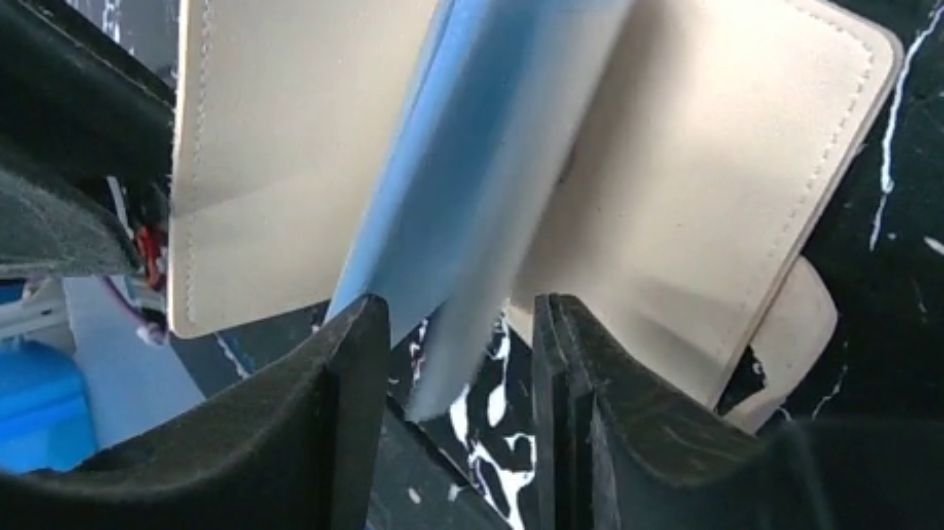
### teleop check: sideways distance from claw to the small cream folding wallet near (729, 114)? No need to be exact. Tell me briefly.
It comes to 2 inches to the right.

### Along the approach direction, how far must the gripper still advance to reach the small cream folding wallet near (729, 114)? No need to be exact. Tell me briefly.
Roughly 1 inch ahead of the tips.

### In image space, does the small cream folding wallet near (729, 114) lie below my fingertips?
No.

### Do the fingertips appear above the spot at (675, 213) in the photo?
No.

